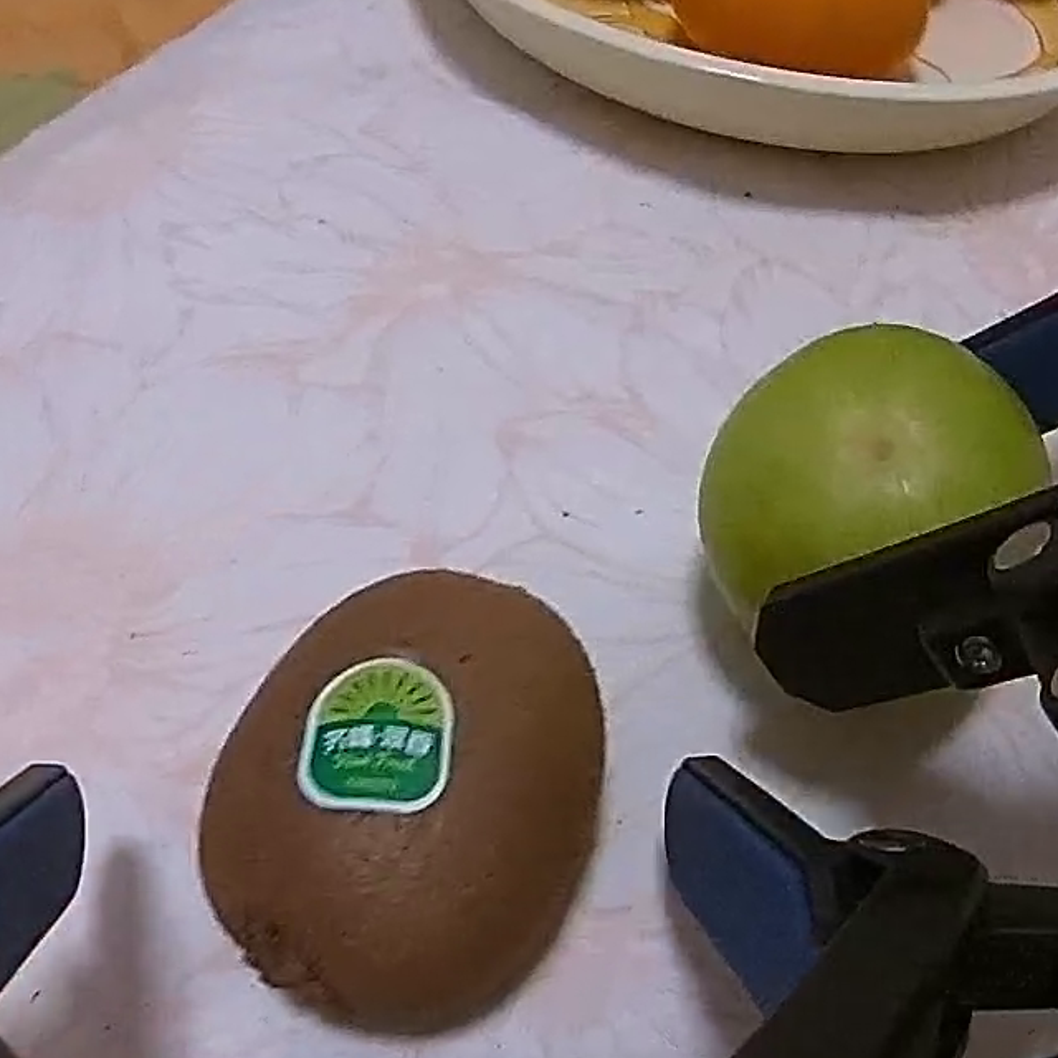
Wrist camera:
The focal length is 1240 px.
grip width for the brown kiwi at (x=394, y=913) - 2.0 inches
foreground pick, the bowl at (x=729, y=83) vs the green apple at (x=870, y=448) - the green apple
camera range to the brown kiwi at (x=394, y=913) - 5.5 inches
